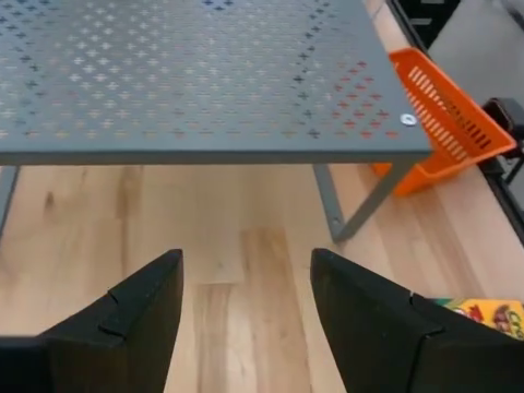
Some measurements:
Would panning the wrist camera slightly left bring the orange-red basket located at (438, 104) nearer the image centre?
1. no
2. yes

1.

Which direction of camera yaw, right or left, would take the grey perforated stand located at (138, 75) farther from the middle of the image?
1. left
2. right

2.

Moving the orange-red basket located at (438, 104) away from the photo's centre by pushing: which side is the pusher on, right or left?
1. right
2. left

2.

